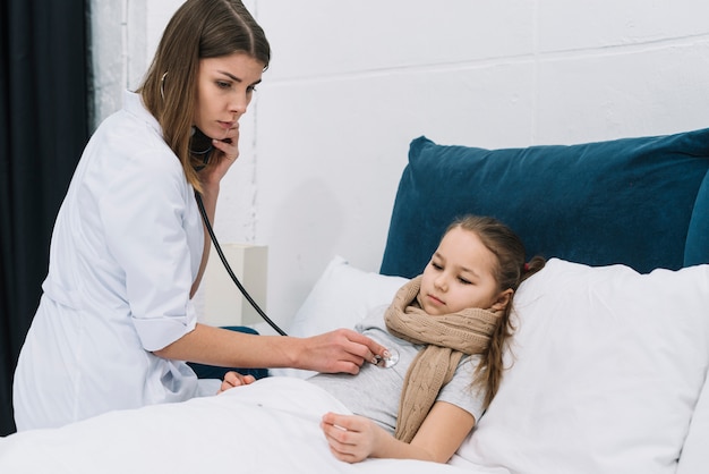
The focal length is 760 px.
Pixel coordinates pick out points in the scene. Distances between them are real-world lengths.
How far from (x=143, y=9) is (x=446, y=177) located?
1.48 metres

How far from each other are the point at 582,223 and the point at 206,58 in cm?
80

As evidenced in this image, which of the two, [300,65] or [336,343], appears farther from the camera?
[300,65]

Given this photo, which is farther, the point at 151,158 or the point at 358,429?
the point at 151,158

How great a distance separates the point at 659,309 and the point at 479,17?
110 cm

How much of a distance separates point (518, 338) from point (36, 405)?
93 cm

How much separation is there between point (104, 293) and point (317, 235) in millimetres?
1125

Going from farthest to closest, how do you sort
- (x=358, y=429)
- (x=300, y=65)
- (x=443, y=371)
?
(x=300, y=65), (x=443, y=371), (x=358, y=429)

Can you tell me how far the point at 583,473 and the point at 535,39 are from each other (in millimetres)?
1166

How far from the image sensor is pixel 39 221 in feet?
9.27

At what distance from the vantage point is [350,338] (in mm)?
1427

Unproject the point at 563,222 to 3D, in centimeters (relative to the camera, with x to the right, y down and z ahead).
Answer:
(42, -3, 153)

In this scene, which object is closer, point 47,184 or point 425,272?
point 425,272

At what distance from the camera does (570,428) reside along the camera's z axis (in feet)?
3.91

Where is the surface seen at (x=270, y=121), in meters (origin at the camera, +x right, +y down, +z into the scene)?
(-0.29, -0.39, 2.62)

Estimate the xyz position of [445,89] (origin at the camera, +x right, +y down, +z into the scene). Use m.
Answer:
(0.25, -0.41, 2.12)

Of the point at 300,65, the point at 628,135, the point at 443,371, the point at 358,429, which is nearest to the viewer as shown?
the point at 358,429

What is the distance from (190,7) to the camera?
1458mm

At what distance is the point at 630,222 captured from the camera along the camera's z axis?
4.78 ft

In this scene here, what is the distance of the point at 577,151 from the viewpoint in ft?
5.22

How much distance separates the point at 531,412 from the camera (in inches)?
49.4

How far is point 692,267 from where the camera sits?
4.17ft

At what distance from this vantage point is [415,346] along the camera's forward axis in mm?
1501
